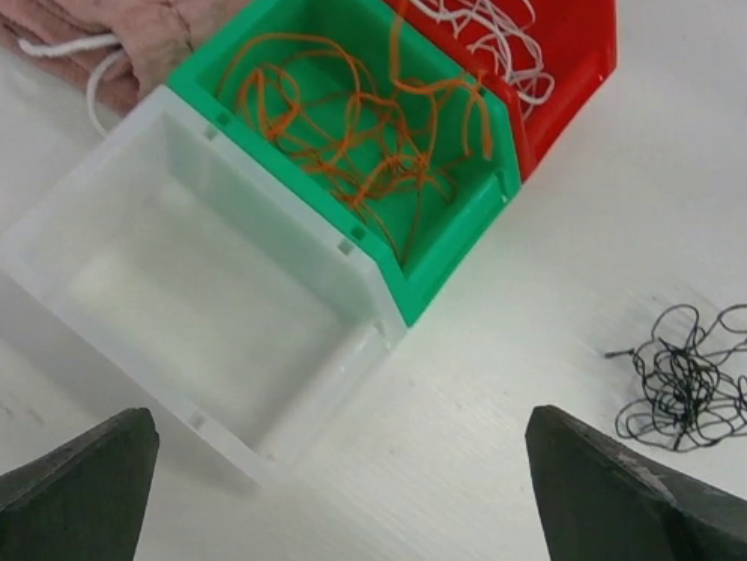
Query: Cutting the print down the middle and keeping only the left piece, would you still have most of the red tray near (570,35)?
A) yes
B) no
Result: B
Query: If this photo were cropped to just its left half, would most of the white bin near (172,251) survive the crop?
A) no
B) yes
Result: B
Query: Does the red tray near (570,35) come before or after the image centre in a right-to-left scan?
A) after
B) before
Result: B
